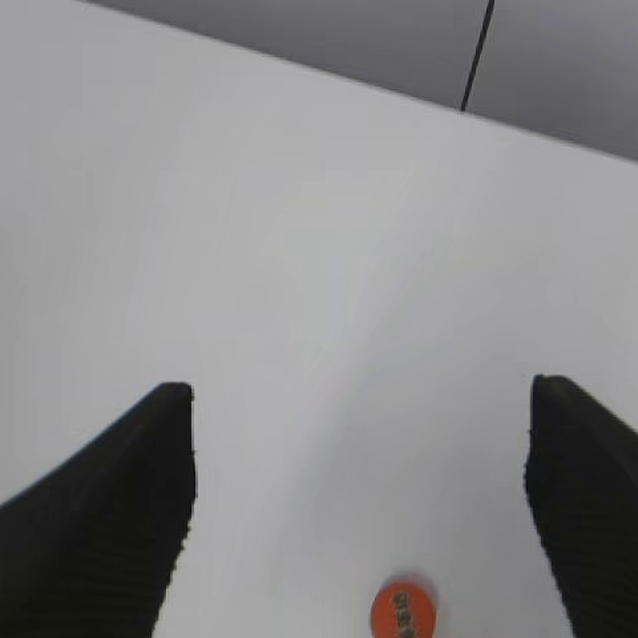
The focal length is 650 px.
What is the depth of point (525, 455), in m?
0.34
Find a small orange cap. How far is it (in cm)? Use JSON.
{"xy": [402, 610], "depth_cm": 30.0}
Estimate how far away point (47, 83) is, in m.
0.42
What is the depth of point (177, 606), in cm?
30.3
